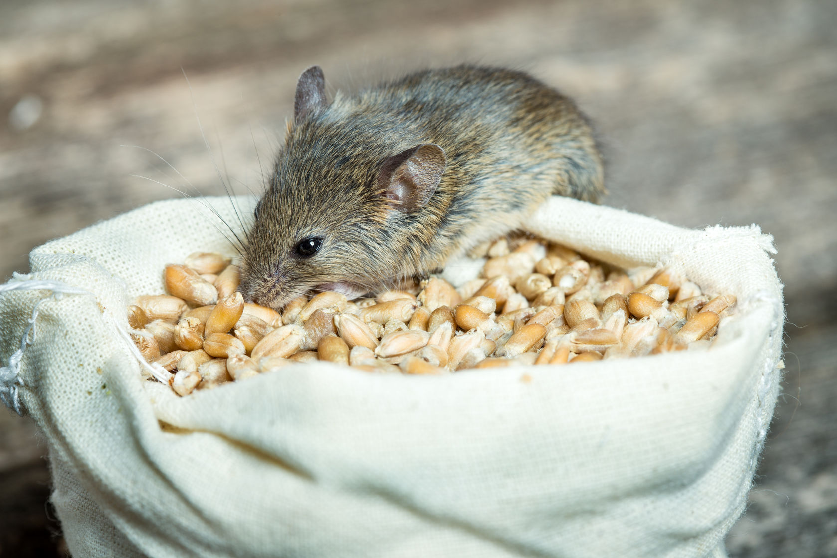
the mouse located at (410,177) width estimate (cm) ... 3
